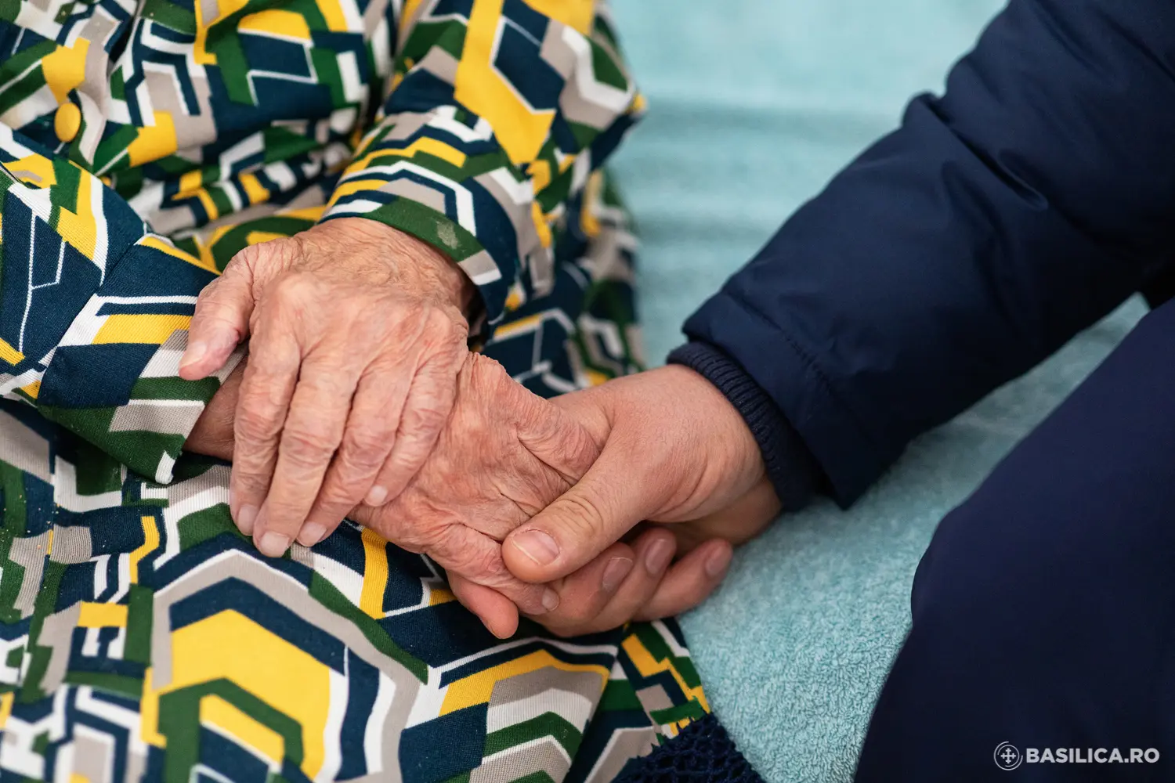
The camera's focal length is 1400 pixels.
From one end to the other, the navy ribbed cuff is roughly 85 mm.
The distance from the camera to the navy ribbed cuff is 609 mm.
